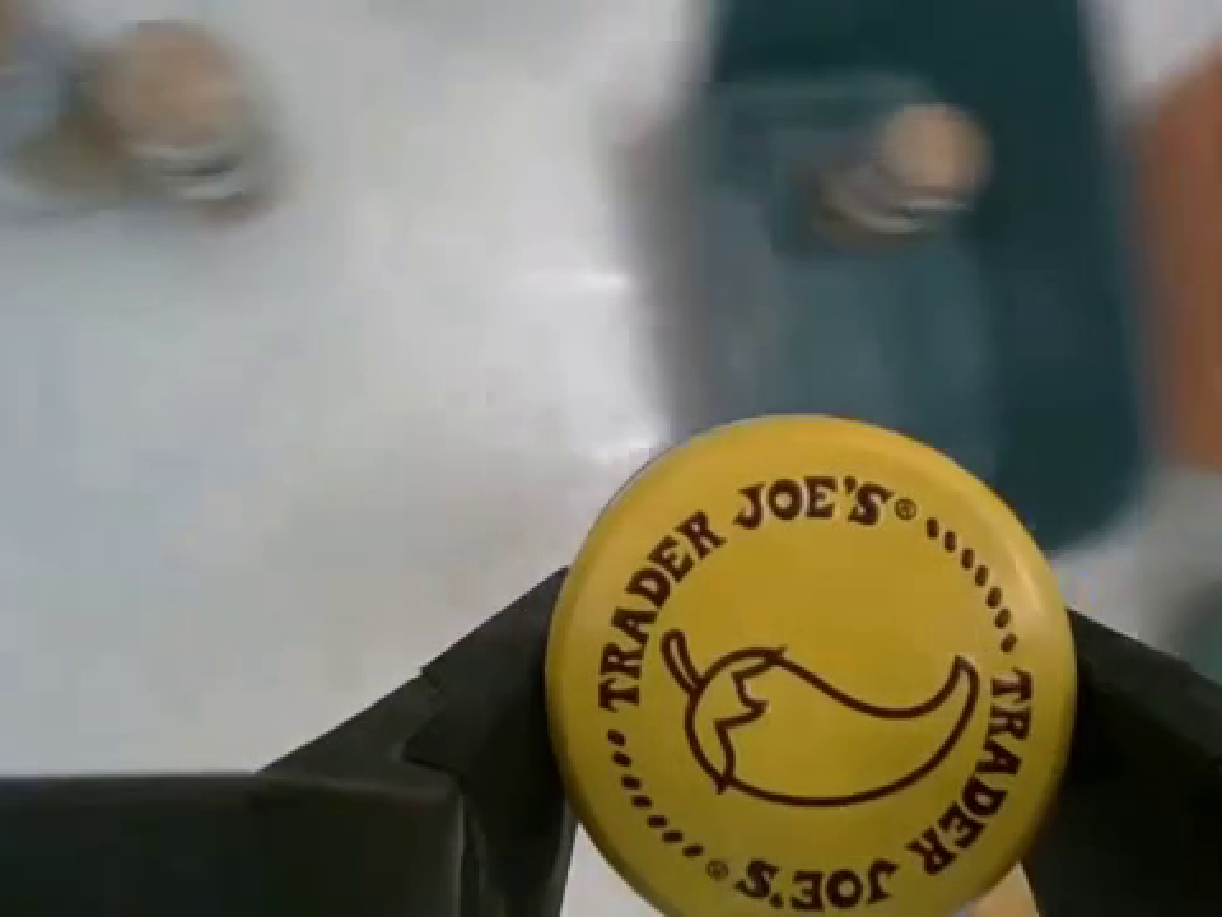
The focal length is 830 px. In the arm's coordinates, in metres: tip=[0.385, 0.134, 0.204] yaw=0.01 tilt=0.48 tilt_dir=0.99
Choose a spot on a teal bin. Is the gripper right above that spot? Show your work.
Teal bin: at (948, 334)
Going straight down, the gripper lands at: (779, 601)
Error right in the picture ≈ 0.154 m
Error up in the picture ≈ 0.080 m
Picture right, in the arm's axes = (cos(yaw), sin(yaw)) = (cos(0.01), sin(0.01)) = (1.000, 0.010)
Picture up, in the arm's axes = (-sin(yaw), cos(yaw)) = (-0.010, 1.000)
Move = error right × picture right + error up × picture up = 0.154 × (1.000, 0.010) + 0.080 × (-0.010, 1.000) = (0.153, 0.082) m
New position = tip + move = (0.385, 0.134) + (0.153, 0.082) = (0.538, 0.216) m
Length of the move = √(0.153² + 0.082²) = 0.174 m
Lined up (within 0.02 m)? 0.174 ≥ 0.02, so no
